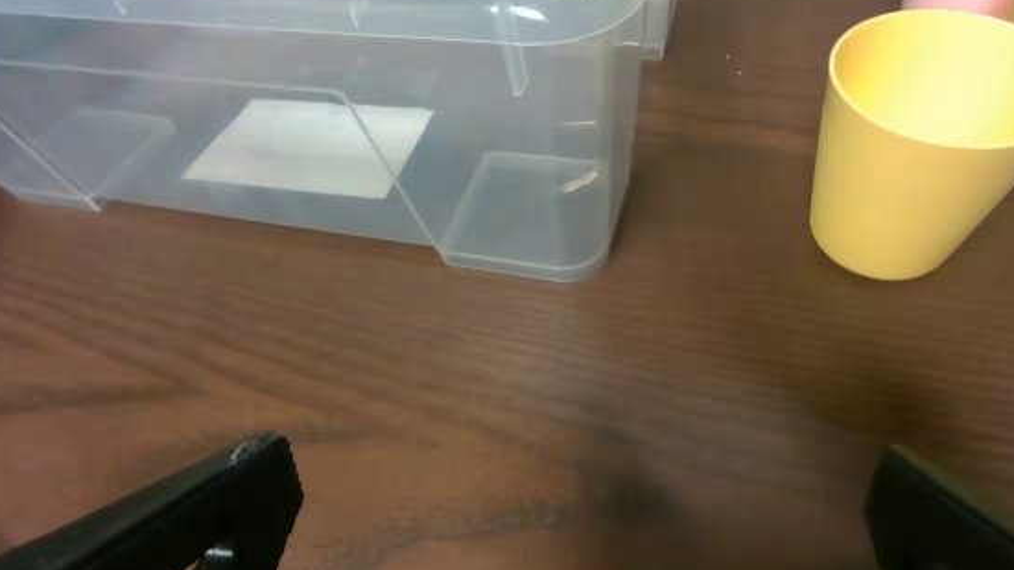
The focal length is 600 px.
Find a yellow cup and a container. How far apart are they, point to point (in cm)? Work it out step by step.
Yellow cup: at (954, 96), depth ≈ 22.5 cm
Container: at (364, 89), depth ≈ 18.6 cm
Difference across the image ≈ 21.0 cm
Depth difference = 22.5 - 18.6 = 3.9 cm
Total distance = sqrt(difference across the image^2 + depth difference^2) = sqrt(21.0^2 + 3.9^2) = 21.4 cm
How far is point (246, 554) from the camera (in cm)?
8.3
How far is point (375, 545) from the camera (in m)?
0.199
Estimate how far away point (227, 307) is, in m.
0.265
